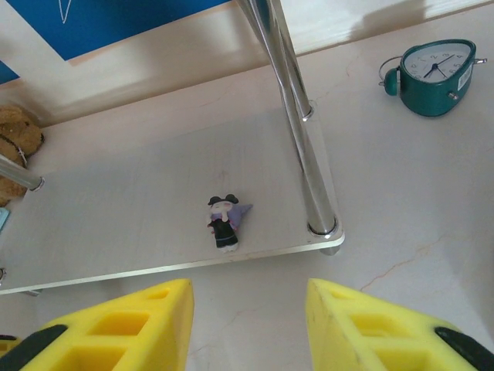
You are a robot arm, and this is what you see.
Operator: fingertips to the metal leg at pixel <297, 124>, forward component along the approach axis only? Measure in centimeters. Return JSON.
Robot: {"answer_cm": 10.7}
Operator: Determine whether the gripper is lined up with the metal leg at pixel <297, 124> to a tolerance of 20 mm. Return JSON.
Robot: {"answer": false}
